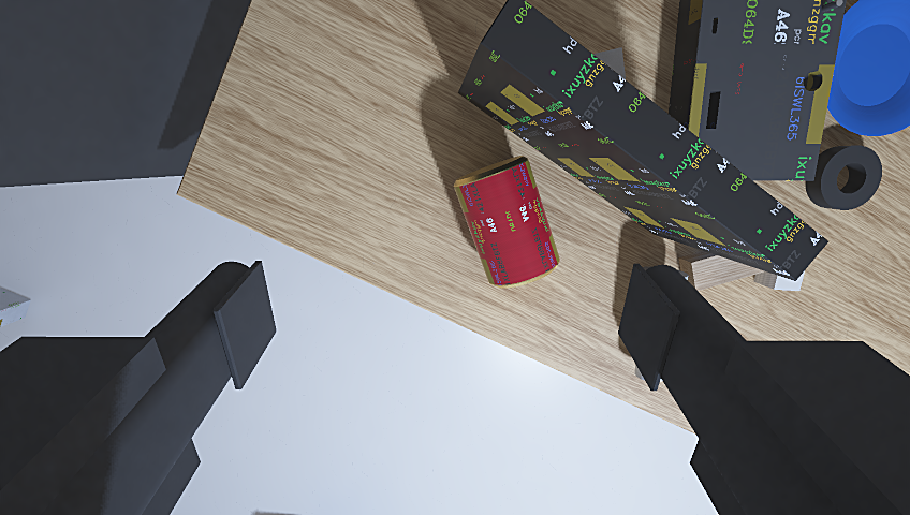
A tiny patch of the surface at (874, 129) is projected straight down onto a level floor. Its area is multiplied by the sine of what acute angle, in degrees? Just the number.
70
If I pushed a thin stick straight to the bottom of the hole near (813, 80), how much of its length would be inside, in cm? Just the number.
1.0
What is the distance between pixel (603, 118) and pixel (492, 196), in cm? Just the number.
13.6
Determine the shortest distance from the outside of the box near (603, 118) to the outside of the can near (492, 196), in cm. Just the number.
1.7
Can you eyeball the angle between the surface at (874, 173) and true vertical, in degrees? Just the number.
90
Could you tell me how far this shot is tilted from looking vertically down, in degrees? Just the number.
13
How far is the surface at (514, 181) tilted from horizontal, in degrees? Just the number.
21
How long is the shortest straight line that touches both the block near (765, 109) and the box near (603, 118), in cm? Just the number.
1.8
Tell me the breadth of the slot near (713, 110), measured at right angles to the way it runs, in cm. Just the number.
1.0
